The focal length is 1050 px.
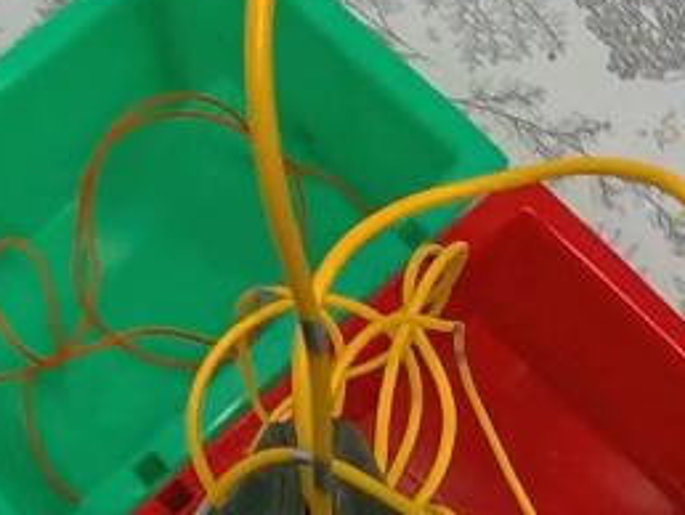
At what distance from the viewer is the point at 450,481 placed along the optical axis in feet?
1.062

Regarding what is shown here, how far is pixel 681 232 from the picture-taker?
35.8 centimetres

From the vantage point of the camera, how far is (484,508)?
1.053 ft

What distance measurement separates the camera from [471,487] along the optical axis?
32.3 centimetres

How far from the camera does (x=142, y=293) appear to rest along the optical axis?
342 millimetres

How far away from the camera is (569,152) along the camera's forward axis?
36.8 centimetres

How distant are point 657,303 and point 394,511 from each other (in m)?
0.175

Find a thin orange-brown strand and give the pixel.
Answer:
(46, 290)

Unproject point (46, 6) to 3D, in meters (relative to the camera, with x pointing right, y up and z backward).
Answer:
(-0.108, 0.092, -0.385)

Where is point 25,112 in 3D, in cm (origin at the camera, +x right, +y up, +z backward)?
(-9.0, 4.1, -29.7)

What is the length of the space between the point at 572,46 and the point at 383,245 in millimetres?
153

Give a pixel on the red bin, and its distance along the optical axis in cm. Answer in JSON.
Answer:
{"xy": [643, 436], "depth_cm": 30.4}

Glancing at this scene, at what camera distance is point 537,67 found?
38.0 centimetres

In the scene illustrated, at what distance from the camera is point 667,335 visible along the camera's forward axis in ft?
0.859
